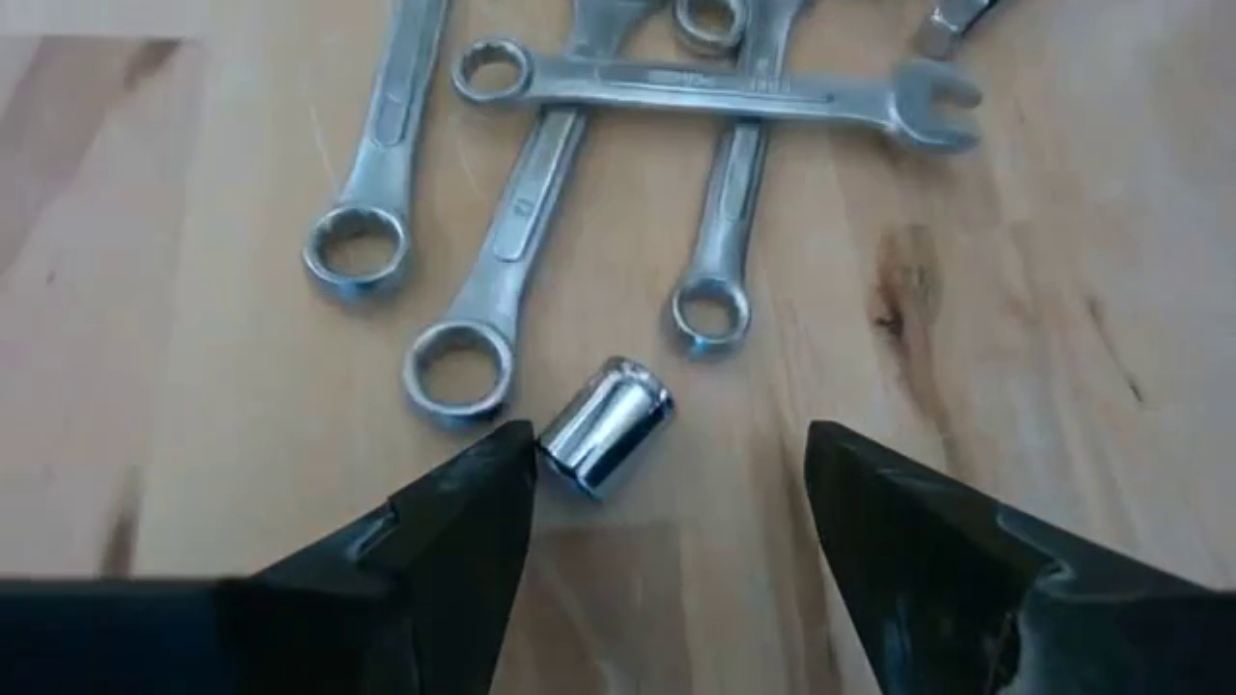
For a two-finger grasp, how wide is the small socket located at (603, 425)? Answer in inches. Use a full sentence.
Edge to edge, the small socket located at (603, 425) spans 0.5 inches.

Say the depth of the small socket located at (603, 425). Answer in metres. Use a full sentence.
Along the camera's viewing axis, the small socket located at (603, 425) is 0.100 metres out.

